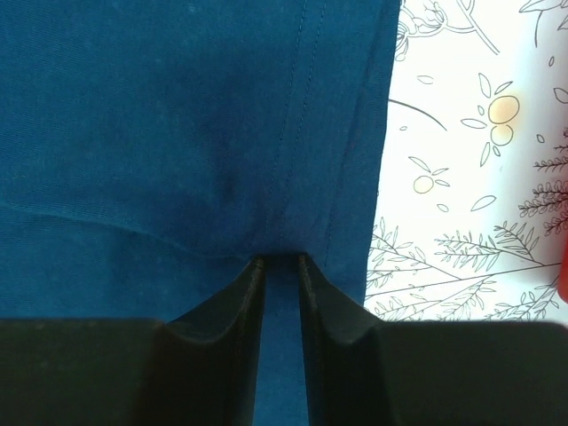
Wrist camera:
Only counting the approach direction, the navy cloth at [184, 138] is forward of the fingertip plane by 2.6 centimeters.
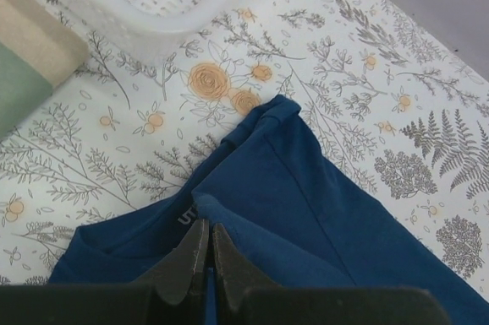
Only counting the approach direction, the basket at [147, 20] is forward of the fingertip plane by 11.8 centimeters.
